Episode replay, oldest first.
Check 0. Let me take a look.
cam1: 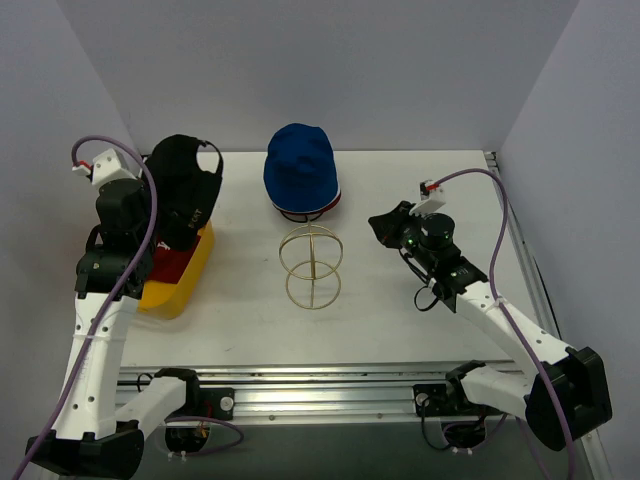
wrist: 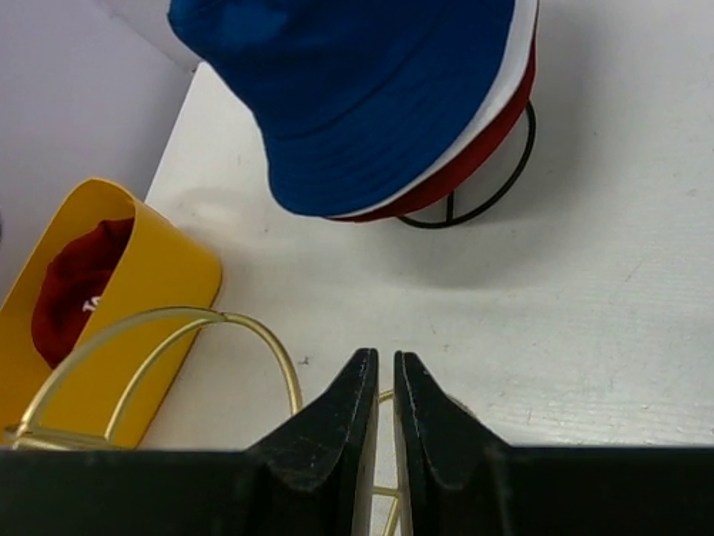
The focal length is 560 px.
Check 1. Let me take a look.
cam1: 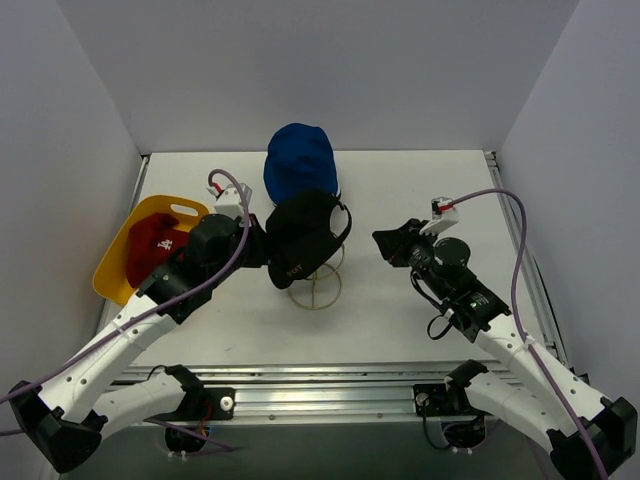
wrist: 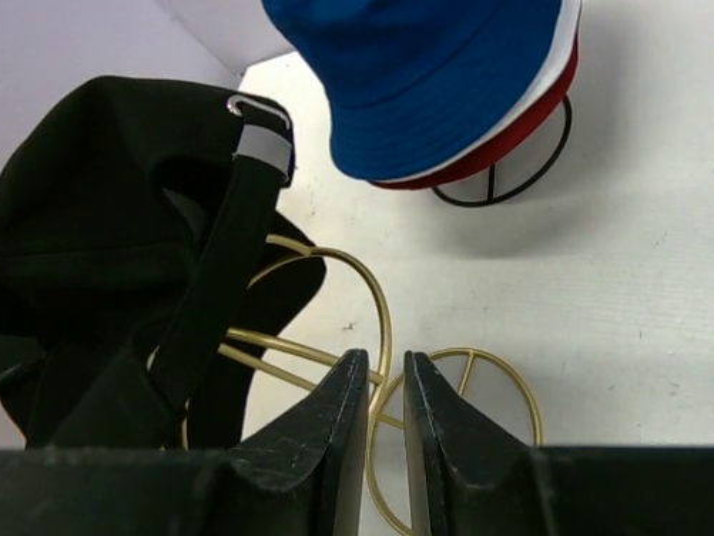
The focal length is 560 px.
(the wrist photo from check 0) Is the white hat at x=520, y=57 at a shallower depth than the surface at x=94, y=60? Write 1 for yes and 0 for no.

1

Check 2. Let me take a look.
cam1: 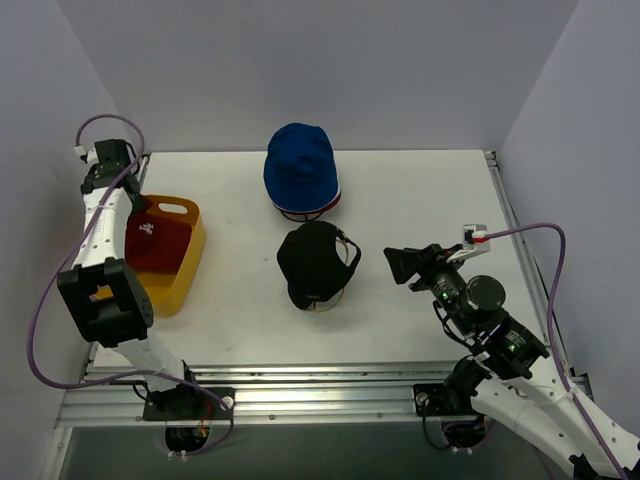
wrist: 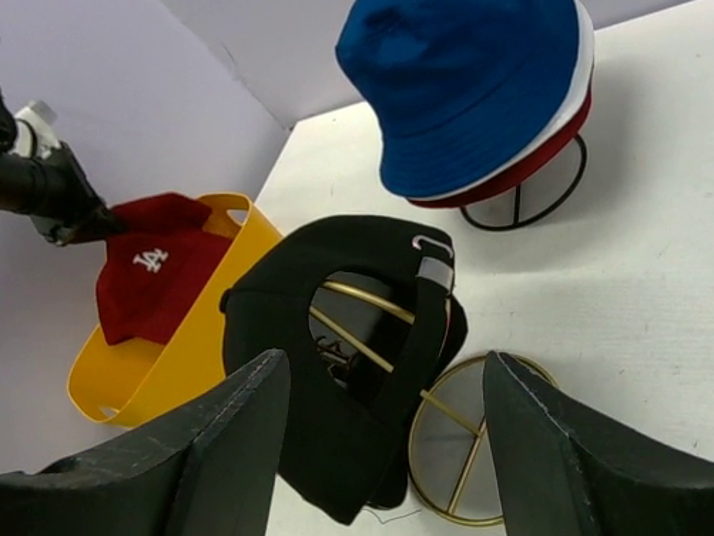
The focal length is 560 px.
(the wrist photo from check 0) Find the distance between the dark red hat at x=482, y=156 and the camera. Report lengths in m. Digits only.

0.316

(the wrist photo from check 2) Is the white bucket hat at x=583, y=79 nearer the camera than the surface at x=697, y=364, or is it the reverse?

surface at x=697, y=364

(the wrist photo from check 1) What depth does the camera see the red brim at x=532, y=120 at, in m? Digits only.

0.358

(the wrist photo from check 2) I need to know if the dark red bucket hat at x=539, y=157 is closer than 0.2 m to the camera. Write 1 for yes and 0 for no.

0

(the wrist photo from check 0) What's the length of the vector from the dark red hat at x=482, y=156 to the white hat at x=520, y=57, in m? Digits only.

0.067

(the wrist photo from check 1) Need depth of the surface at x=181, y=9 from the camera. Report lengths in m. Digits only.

0.856

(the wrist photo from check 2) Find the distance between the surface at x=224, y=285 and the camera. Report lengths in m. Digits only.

0.638

